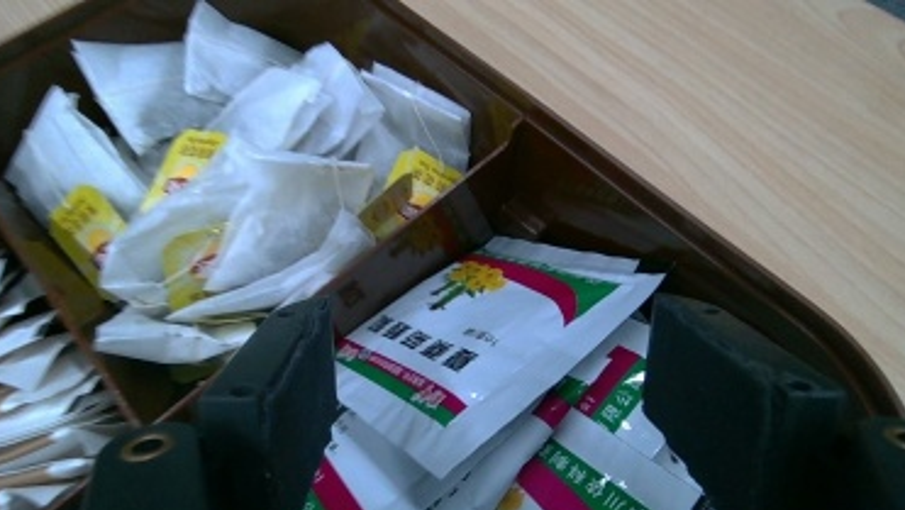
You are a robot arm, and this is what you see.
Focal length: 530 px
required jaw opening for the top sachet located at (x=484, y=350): 77 mm
